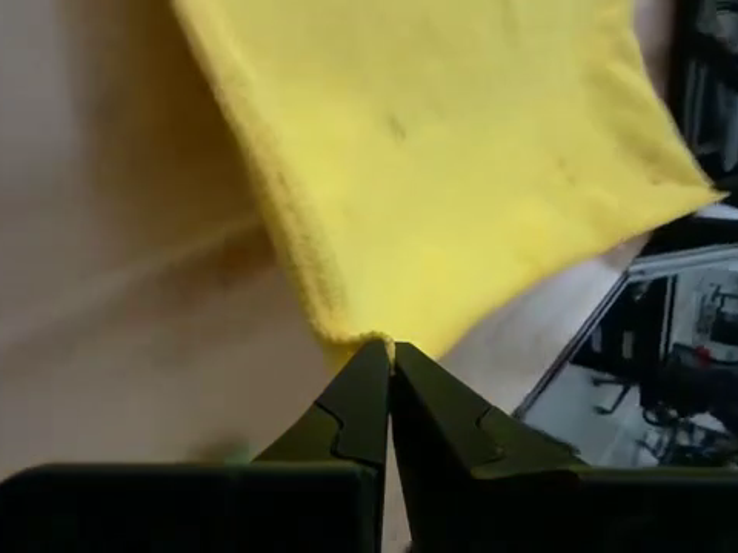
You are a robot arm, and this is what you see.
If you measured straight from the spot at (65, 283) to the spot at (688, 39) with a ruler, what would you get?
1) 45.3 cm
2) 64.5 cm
2) 64.5 cm
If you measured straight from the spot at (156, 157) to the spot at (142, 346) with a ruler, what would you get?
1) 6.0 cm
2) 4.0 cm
1) 6.0 cm
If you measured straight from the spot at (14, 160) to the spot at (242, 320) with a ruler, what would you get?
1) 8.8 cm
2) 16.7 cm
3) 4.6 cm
1) 8.8 cm
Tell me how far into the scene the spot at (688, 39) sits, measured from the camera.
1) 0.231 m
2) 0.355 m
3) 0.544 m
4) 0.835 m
3) 0.544 m
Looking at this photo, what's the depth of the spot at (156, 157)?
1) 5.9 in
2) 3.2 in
1) 5.9 in
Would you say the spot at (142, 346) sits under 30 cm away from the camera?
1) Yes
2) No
1) Yes
